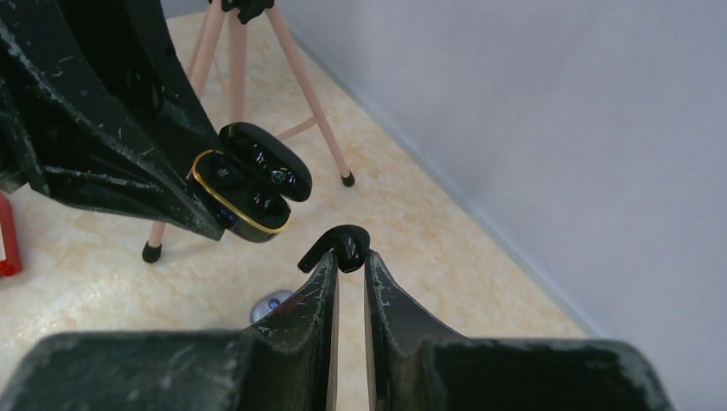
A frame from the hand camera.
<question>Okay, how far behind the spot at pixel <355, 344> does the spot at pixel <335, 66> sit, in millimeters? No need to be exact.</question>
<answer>275</answer>
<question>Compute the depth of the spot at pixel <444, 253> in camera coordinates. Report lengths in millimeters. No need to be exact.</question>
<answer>580</answer>
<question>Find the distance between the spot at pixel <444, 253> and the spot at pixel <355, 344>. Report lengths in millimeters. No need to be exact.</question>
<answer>202</answer>
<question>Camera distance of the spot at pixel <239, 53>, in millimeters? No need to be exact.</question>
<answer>388</answer>
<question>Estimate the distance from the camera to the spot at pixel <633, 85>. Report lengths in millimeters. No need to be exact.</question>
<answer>417</answer>
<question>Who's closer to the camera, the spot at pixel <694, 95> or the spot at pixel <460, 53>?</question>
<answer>spot at pixel <694, 95></answer>
